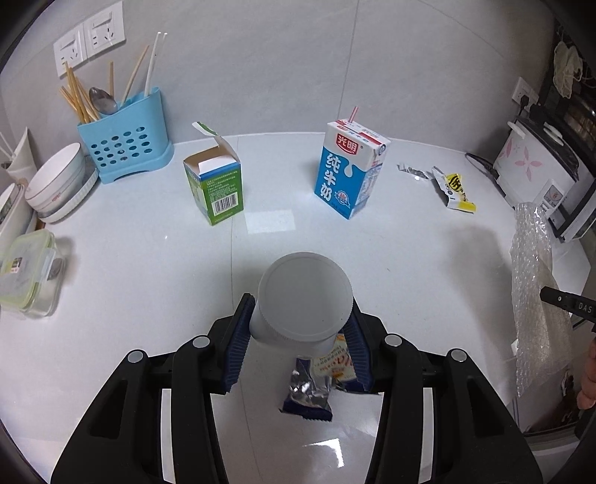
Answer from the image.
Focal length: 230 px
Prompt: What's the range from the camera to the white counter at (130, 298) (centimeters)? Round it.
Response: ~20 cm

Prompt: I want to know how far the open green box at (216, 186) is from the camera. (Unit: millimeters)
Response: ~230 mm

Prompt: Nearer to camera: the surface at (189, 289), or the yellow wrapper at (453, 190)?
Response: the surface at (189, 289)

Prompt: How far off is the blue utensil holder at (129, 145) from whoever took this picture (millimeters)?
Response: ~277 mm

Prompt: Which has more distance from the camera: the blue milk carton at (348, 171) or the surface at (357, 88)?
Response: the surface at (357, 88)

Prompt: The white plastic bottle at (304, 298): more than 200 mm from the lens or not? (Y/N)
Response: N

